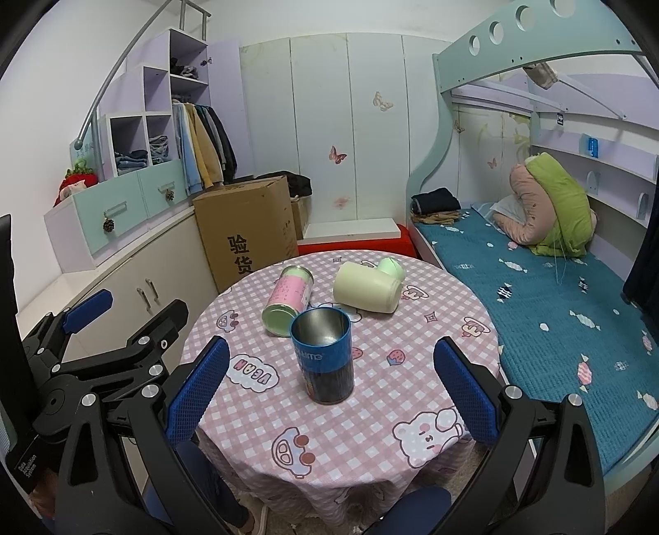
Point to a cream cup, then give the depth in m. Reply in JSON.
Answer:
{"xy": [368, 289], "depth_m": 0.413}

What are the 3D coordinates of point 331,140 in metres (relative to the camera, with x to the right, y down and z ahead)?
(0.015, -0.870, 1.597)

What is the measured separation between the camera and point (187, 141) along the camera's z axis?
110.2 cm

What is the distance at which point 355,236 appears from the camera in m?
1.595

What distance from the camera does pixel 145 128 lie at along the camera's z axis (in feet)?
2.718

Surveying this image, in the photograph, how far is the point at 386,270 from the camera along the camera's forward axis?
18.35 inches

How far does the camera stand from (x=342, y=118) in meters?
1.519

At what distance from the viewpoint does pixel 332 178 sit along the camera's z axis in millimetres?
1727

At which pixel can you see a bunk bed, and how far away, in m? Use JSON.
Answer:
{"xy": [535, 288], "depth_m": 0.833}

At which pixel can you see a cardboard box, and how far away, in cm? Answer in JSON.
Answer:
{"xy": [246, 230], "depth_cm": 117.4}

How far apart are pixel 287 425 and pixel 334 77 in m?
1.852

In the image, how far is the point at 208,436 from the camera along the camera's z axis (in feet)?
0.803

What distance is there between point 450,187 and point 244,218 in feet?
4.782

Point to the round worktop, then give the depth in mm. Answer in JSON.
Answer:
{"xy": [433, 329], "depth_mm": 385}

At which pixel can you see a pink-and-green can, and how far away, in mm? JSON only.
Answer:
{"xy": [288, 300], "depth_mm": 394}

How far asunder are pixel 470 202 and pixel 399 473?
1.977 metres

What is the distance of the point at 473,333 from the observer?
1.173 ft

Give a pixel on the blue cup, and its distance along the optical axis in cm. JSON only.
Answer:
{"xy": [325, 356], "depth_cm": 24.5}

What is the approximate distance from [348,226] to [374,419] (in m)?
1.551

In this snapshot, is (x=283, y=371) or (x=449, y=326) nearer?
(x=283, y=371)

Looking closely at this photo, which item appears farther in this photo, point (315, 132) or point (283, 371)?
point (315, 132)

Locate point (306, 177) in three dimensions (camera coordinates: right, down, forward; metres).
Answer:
(-0.153, -0.604, 1.629)

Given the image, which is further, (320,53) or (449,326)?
(320,53)
